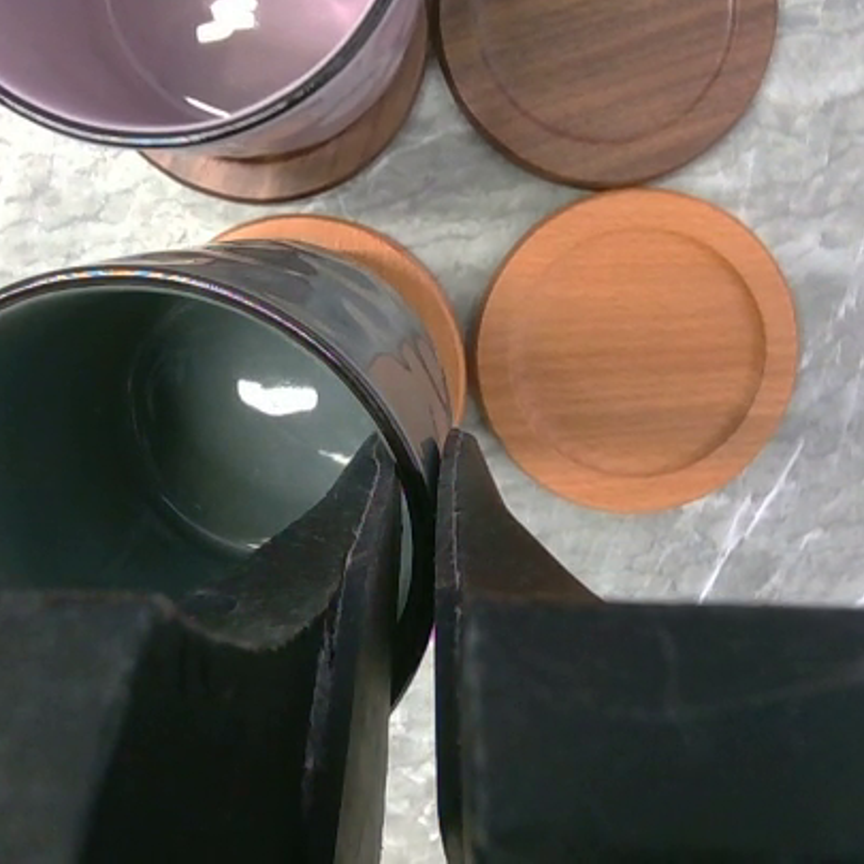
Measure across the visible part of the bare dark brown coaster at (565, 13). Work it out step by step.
Actual size ≈ 8.8 cm
Endpoints: (438, 13), (775, 13)
Apparent size = 775 - 438 = 337 px
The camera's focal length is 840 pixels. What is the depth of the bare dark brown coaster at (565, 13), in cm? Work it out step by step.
Depth = focal length · actual size / apparent size = 840 · 8.8 / 337 = 21.9 cm
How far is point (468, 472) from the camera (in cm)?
12.1
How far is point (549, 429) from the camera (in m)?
0.23
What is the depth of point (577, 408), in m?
0.23
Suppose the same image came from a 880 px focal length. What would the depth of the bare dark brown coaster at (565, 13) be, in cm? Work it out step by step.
Depth = focal length · actual size / apparent size = 880 · 8.8 / 337 = 23.0 cm
